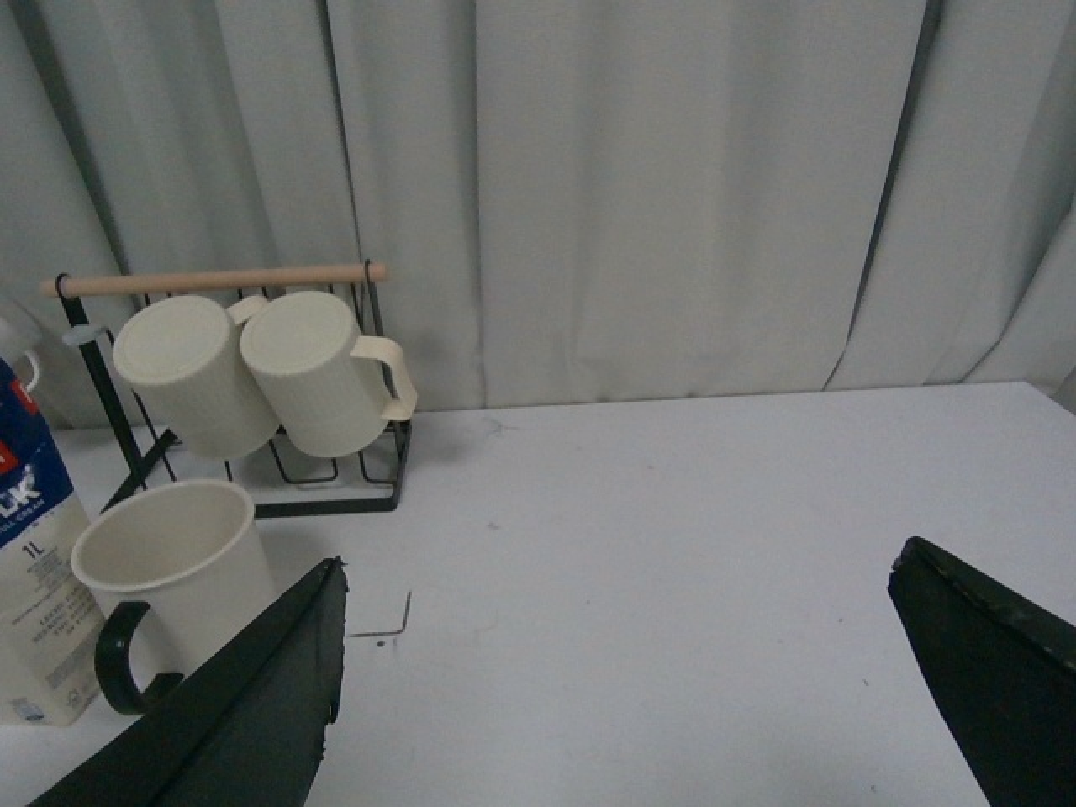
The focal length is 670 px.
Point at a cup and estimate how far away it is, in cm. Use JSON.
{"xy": [308, 353], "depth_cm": 42.1}
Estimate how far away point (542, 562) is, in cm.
47.2
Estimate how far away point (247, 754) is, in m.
0.073
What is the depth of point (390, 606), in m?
0.439
